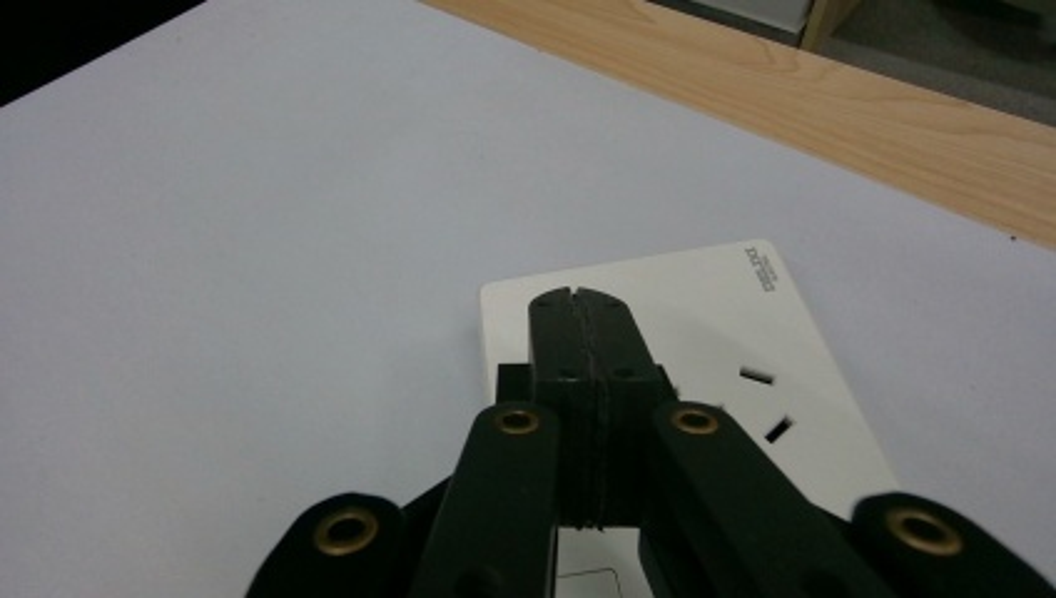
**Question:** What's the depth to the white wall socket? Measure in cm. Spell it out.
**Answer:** fourteen centimetres

